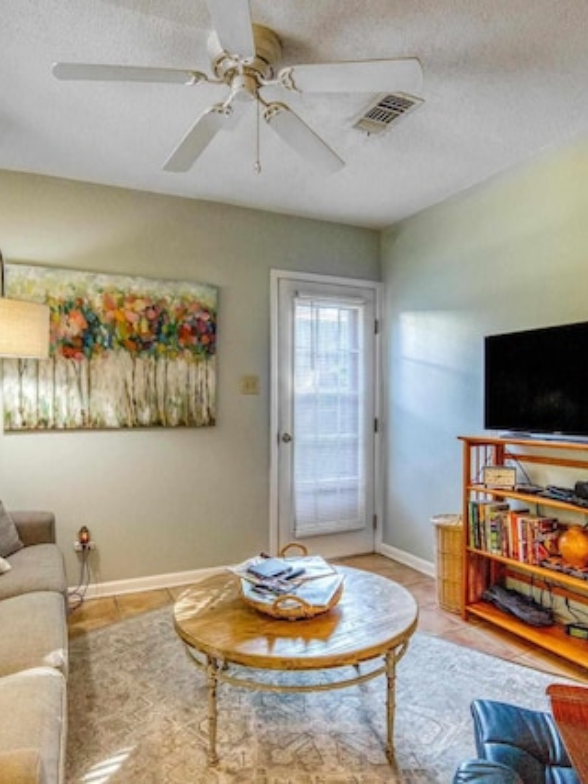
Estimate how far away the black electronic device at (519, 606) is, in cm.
268.6
